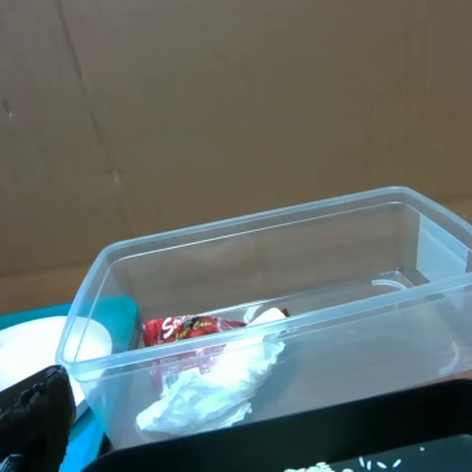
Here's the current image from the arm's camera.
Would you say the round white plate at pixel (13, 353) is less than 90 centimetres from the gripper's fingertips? yes
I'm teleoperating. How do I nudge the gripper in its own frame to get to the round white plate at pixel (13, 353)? 26.2 centimetres to the left; 21.2 centimetres down; 26.0 centimetres forward
